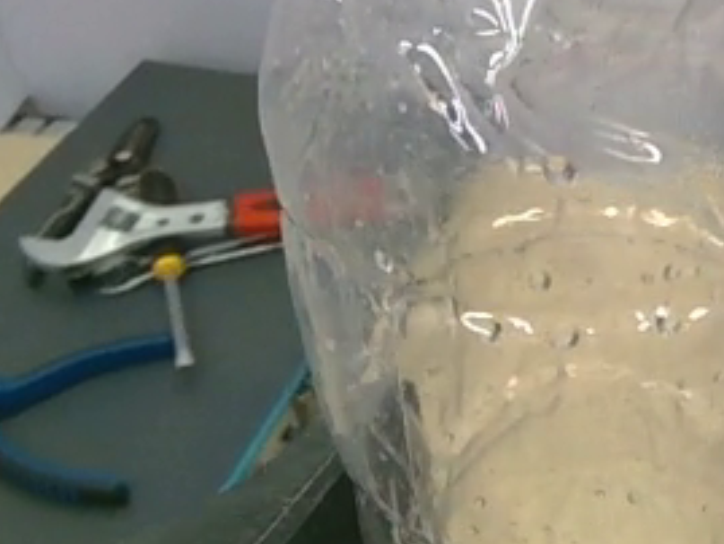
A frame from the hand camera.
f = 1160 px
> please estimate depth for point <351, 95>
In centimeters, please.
~9.2cm.
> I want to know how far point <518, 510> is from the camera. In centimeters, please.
~9.7cm.
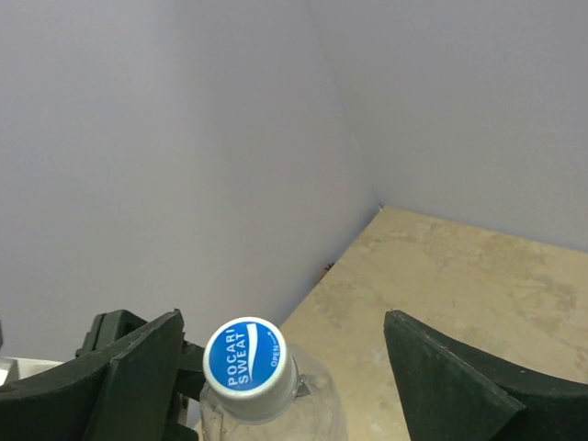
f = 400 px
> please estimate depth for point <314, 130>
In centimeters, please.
~82.4cm.
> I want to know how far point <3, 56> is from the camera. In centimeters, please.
~48.5cm.
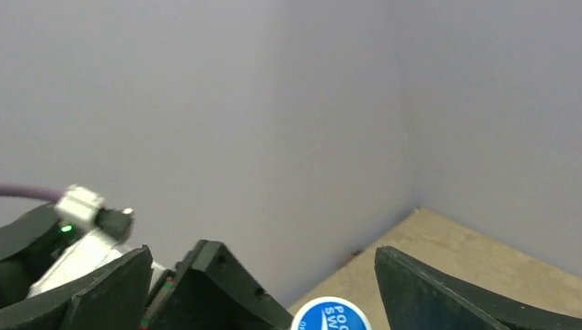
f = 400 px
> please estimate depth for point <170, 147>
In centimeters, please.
~65.6cm.
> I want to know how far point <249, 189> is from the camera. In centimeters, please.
~76.3cm.
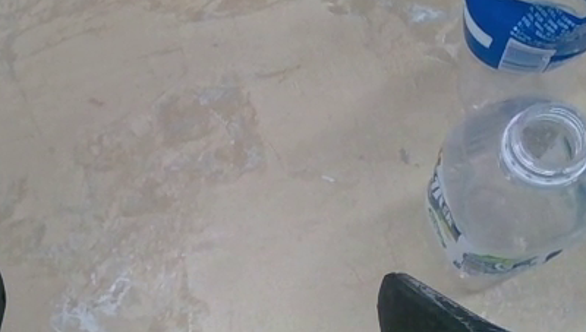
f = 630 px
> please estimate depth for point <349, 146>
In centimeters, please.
~45.1cm.
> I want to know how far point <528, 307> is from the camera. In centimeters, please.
~40.4cm.
